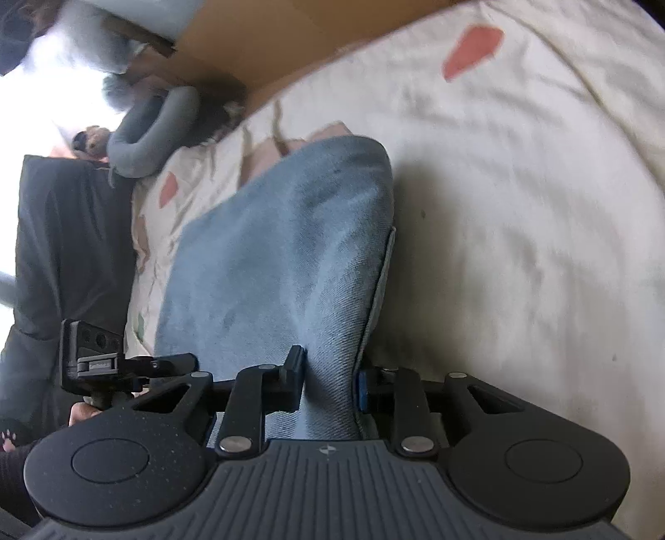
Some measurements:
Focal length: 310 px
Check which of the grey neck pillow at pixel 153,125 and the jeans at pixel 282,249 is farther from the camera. grey neck pillow
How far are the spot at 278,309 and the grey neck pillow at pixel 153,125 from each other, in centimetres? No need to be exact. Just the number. 65
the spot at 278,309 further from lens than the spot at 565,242 yes
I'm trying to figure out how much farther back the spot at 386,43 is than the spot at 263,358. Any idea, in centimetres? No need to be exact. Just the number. 11
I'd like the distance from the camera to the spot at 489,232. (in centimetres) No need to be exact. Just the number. 15
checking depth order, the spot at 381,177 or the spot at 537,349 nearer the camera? spot at 537,349
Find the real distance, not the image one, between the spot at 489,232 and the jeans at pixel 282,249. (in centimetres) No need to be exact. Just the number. 12
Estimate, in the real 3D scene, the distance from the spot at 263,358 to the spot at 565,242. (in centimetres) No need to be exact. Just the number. 18
